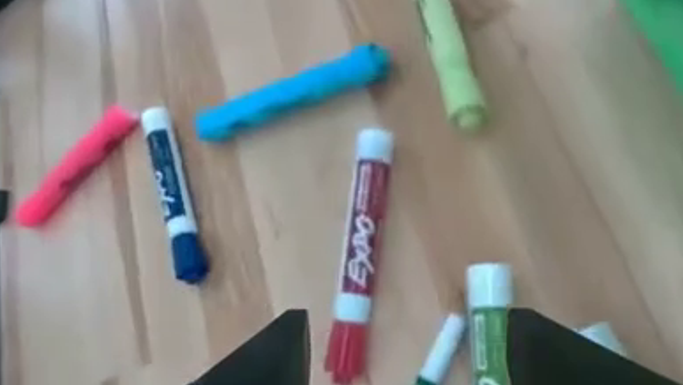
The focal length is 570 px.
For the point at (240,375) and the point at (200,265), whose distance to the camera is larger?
point at (200,265)
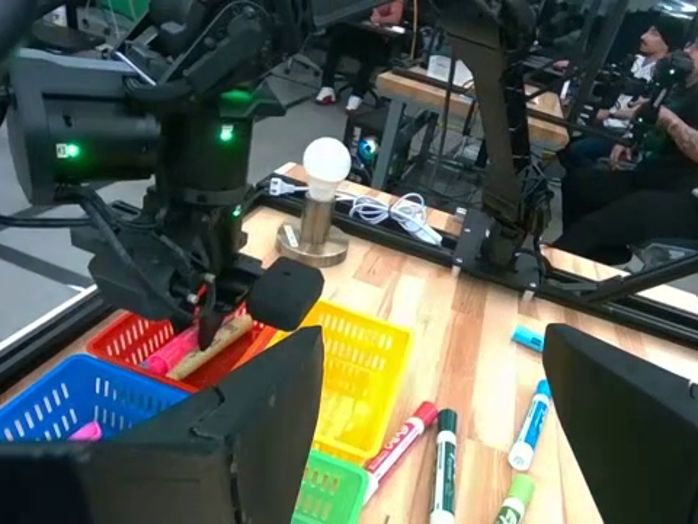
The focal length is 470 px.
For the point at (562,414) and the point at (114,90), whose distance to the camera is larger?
point at (114,90)
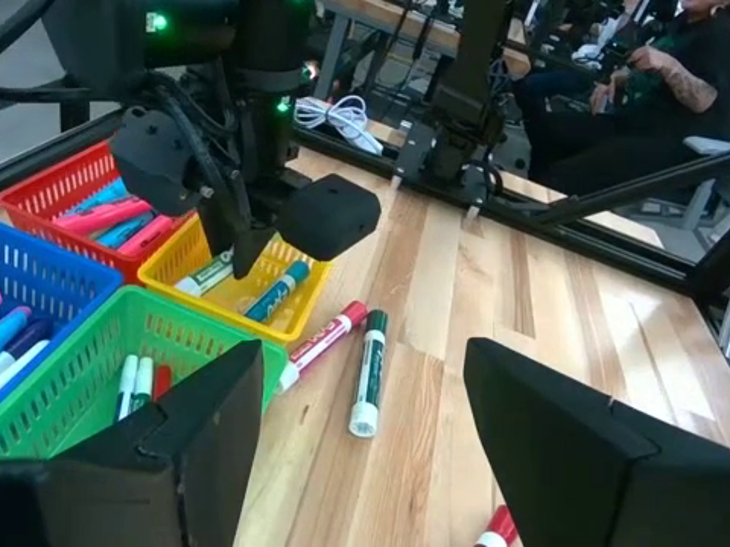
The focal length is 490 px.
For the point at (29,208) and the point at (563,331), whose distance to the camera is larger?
point at (563,331)
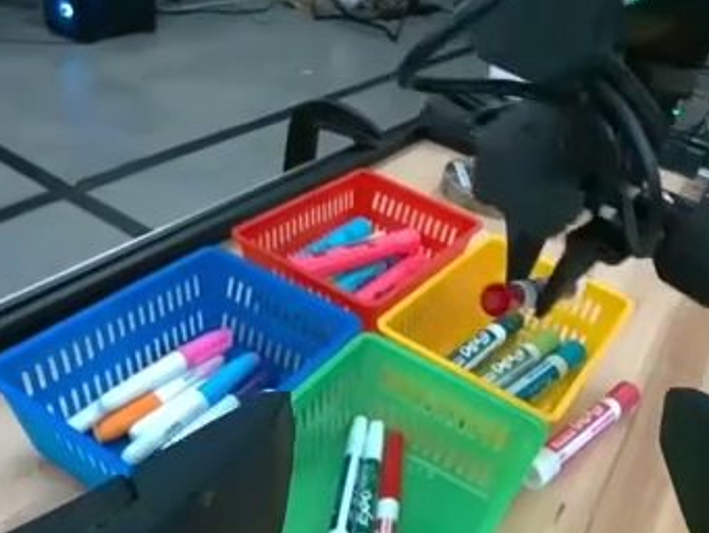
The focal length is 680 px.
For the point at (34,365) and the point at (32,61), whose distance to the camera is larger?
point at (32,61)
